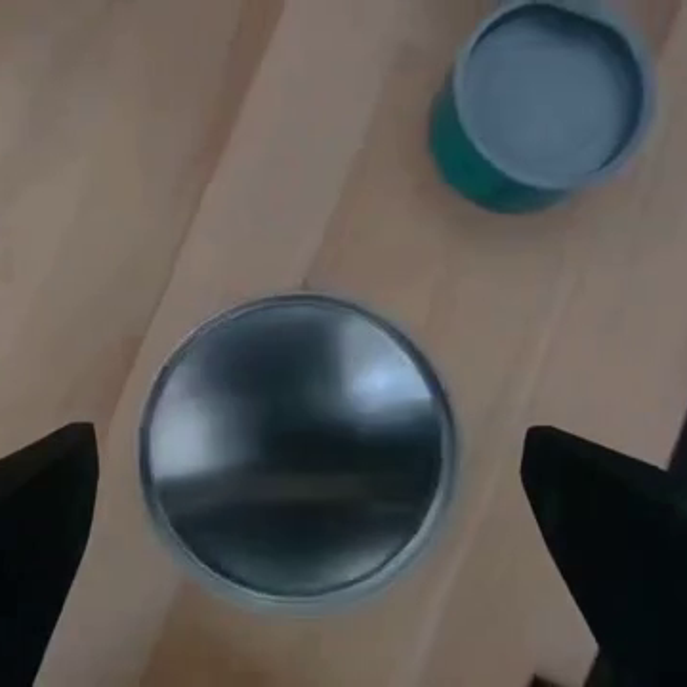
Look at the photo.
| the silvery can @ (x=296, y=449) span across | 0.066 metres |
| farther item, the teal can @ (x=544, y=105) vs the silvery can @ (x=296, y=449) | the teal can |
